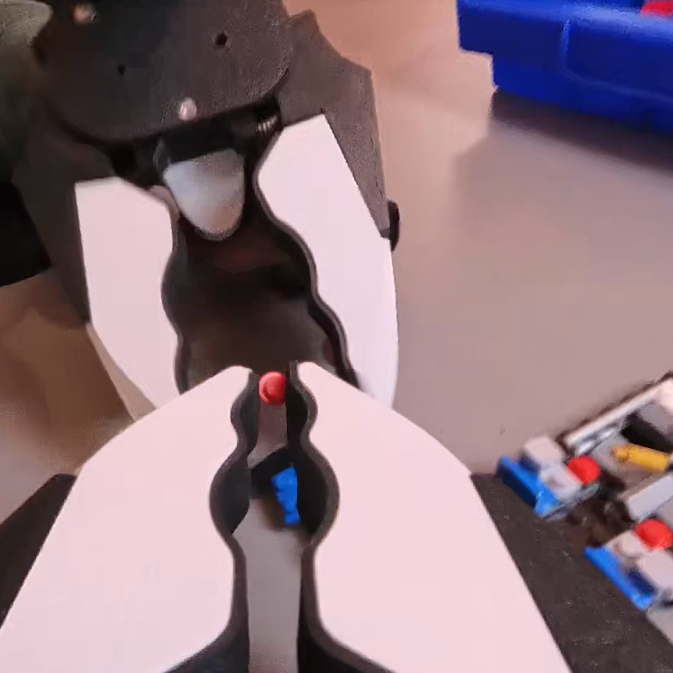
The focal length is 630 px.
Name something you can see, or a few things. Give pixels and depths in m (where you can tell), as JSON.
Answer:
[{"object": "assembly", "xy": [284, 491]}, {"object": "small red round stud", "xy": [272, 388]}, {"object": "blue bin", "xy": [662, 84], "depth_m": 0.290}]

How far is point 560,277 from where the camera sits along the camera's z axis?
0.853ft

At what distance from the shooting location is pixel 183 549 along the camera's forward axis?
78 mm

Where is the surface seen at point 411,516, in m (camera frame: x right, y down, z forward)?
(0.010, 0.026, 0.087)

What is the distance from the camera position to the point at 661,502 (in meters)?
0.179

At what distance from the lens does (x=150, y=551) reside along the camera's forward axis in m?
0.077

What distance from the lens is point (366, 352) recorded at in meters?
0.180

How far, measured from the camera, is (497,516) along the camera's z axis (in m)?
0.088

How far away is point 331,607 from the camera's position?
7.1 cm

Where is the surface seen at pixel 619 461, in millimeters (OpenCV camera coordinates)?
(76, 36, 177)

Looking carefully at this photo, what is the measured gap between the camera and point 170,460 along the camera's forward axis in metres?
0.095
